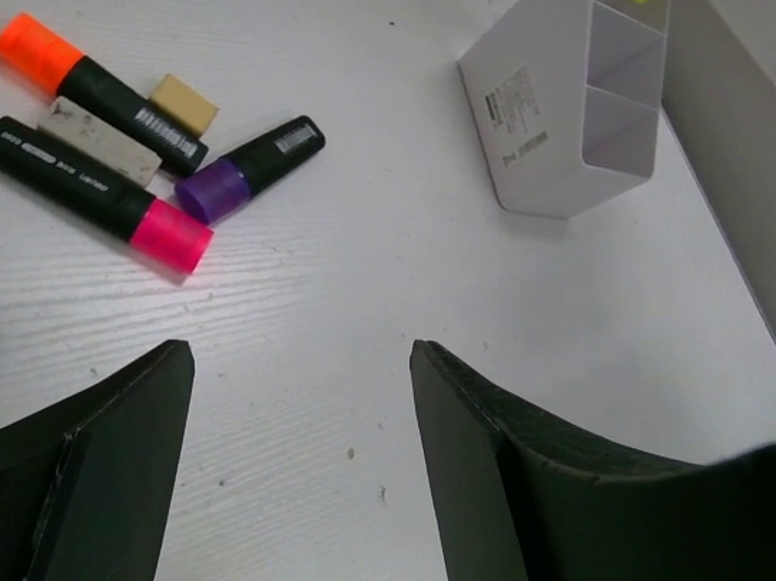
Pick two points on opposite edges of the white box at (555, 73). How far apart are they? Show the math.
Physical size ≈ 15.0 cm
Edge pixels: (459, 65), (662, 83)
Size in pixels = √((662 − 459)² + (83 − 65)²) = 204 px
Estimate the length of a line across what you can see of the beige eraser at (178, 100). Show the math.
Physical size ≈ 3.2 cm
Edge pixels: (158, 86), (210, 124)
Size in pixels = √((210 − 158)² + (124 − 86)²) = 64 px
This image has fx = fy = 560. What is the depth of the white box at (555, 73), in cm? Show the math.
Distance = focal length × physical size ÷ size in pixels = 560 × 15.0 ÷ 204 = 41.2 cm
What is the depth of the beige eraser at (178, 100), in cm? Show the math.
Distance = focal length × physical size ÷ size in pixels = 560 × 3.2 ÷ 64 = 28.0 cm
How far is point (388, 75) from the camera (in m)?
0.409
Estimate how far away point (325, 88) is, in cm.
37.0
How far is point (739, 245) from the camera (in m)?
0.674
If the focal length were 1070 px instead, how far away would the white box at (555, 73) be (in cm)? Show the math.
Distance = focal length × physical size ÷ size in pixels = 1070 × 15.0 ÷ 204 = 78.7 cm
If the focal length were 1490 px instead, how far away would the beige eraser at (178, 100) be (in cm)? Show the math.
Distance = focal length × physical size ÷ size in pixels = 1490 × 3.2 ÷ 64 = 74.5 cm
